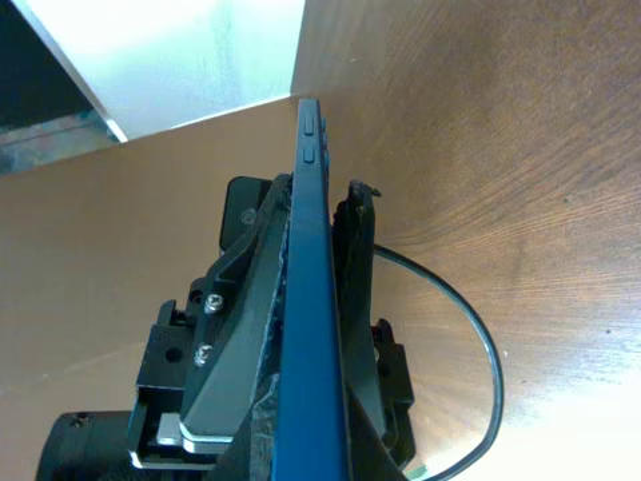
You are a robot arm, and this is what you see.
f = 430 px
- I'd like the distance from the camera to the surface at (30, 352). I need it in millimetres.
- In this image, the depth of the surface at (30, 352) is roughly 821 mm.
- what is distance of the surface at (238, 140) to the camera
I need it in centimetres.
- In camera coordinates, the surface at (238, 140) has a depth of 92.3 cm.
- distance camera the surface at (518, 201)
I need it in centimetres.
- In camera coordinates, the surface at (518, 201) has a depth of 33.8 cm.
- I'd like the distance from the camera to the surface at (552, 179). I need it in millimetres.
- The surface at (552, 179) lies at roughly 298 mm from the camera.
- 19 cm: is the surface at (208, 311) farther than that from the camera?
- no
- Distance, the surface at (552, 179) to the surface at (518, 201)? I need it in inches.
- As the crow flies, the surface at (552, 179) to the surface at (518, 201) is 1.6 in.
